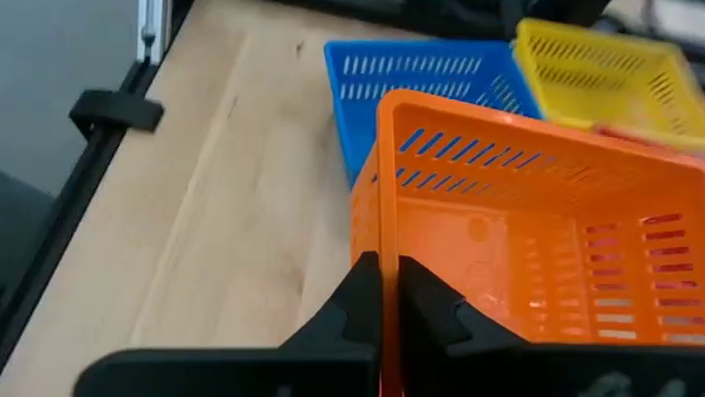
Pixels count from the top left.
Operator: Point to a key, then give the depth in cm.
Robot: No key in this image.
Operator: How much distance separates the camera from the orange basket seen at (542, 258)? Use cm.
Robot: 17.8
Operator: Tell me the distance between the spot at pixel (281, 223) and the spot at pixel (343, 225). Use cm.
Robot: 4.3
